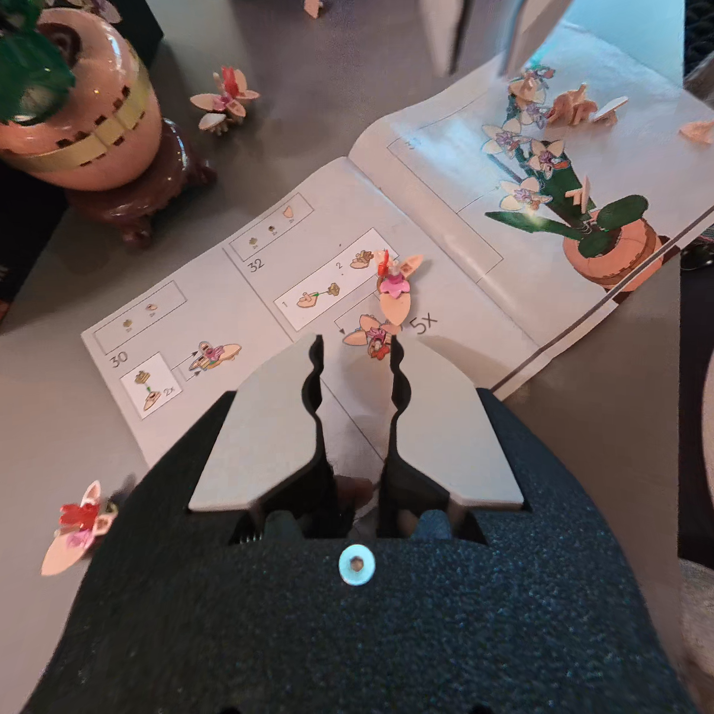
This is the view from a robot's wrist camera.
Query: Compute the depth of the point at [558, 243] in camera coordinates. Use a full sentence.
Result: Seen from the camera, the point at [558, 243] lies at a depth of 17.2 cm.
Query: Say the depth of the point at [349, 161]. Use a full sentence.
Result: The distance between the lens and the point at [349, 161] is 19.8 cm.
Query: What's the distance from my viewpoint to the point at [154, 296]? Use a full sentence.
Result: The distance from the camera to the point at [154, 296] is 18.3 cm.
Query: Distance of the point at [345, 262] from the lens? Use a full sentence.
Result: Relative to the camera, the point at [345, 262] sits at a depth of 17.9 cm.
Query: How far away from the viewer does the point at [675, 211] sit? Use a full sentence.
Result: The photo places the point at [675, 211] at a depth of 17.2 cm.
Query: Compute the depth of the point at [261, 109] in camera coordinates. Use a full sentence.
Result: The point at [261, 109] appears at a camera distance of 21.5 cm.
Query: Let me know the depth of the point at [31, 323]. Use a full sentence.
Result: The point at [31, 323] has a depth from the camera of 18.4 cm.
